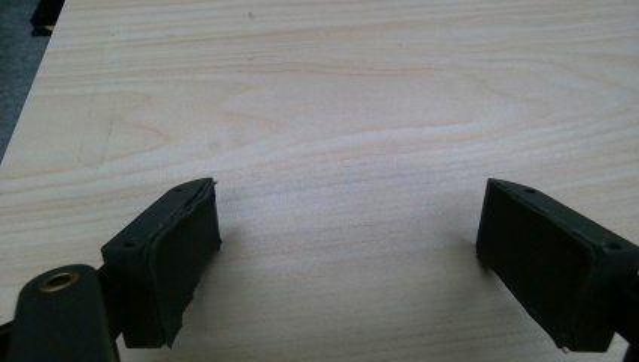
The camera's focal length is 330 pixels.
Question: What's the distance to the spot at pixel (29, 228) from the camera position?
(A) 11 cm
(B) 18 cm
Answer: (A)

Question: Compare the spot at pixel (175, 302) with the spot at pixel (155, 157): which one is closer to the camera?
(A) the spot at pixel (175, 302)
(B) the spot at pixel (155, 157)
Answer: (A)

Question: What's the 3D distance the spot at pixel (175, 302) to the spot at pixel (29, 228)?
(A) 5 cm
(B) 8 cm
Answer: (B)

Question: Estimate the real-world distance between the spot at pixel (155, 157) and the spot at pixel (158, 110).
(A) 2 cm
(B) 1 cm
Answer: (A)

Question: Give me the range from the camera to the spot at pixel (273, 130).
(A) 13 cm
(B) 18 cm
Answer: (A)

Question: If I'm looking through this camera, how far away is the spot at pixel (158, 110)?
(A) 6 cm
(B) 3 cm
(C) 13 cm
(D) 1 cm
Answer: (C)

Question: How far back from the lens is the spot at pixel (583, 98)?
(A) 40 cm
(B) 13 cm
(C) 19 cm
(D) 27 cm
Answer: (B)

